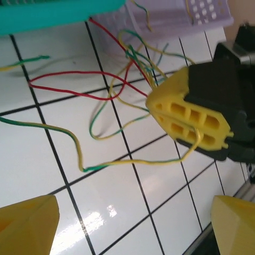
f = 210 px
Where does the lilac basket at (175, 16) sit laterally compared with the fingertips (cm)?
Estimate: 8.1cm to the right.
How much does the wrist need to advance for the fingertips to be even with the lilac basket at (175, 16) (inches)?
About 15.4in along the axis.
